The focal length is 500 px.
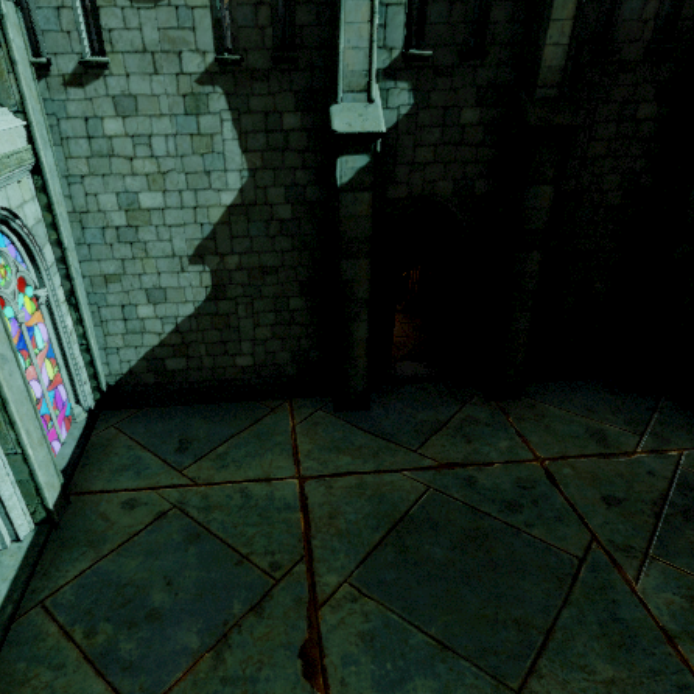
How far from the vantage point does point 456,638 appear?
6.16 meters

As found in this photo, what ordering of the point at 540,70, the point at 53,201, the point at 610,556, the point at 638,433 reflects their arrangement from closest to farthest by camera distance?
1. the point at 610,556
2. the point at 53,201
3. the point at 540,70
4. the point at 638,433

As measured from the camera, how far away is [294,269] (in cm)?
967

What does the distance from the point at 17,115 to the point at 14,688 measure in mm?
7866

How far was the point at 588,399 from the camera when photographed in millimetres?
10926

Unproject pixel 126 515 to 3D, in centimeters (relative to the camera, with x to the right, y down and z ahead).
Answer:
(-352, 269, 753)

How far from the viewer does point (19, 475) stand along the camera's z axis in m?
6.67

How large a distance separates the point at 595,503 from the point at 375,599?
4.06m

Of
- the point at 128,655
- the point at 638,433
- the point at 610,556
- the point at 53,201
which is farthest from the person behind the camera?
the point at 638,433

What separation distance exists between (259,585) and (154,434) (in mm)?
4013

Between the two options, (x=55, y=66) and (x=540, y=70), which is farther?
(x=540, y=70)

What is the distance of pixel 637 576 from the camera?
281 inches

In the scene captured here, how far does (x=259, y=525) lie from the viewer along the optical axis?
24.7 feet

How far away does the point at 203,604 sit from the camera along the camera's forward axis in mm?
6309

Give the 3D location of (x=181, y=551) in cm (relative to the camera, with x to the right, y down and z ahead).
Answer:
(-245, 301, 701)

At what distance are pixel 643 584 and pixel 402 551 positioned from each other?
10.5ft

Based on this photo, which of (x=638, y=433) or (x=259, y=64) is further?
(x=638, y=433)

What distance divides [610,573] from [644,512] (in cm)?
154

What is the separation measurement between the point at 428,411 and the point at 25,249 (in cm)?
792

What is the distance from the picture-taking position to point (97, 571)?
6.63m

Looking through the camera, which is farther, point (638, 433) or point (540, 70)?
point (638, 433)

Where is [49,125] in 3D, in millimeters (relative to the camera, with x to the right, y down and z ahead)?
(-4951, -3664, 7946)

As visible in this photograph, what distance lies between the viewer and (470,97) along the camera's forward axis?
29.5 ft
